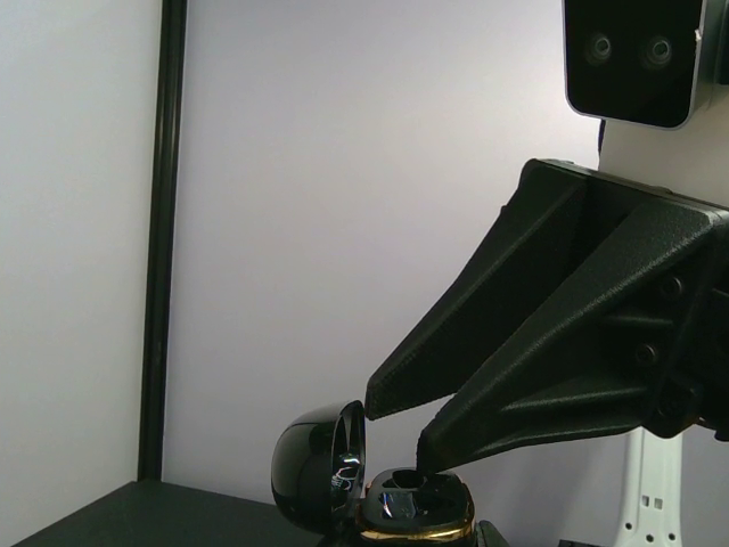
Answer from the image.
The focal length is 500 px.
The spot at pixel x=671, y=496 sits 40.0 centimeters from the camera.
With the spot at pixel x=673, y=405 set to zero depth, the spot at pixel x=164, y=256 sits at 77.8 centimeters.
The actual distance between the spot at pixel x=35, y=173 and the spot at pixel x=288, y=122 is close to 36.8 centimeters.
The distance of the spot at pixel x=671, y=496 from the spot at pixel x=346, y=361 is about 51.6 centimeters.
